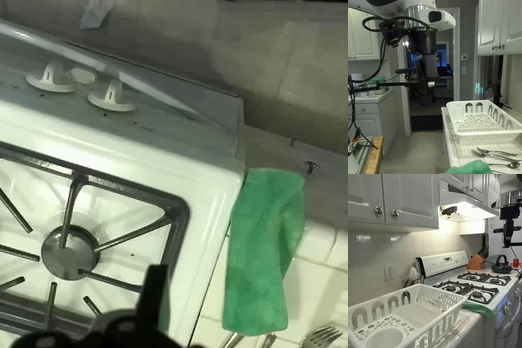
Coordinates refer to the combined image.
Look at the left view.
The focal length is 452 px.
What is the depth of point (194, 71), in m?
1.290
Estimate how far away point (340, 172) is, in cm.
97.3
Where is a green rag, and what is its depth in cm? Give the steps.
Location: (264, 252)
Edges: (249, 336), (276, 169)
Apparent span = sqrt((276 - 249)**2 + (336 - 169)**2) = 169 px
Actual span ~ 19.9 cm
Distance = focal length * actual span / apparent span = 452 * 19.9 / 169 = 53.2 cm
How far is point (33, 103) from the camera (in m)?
0.515
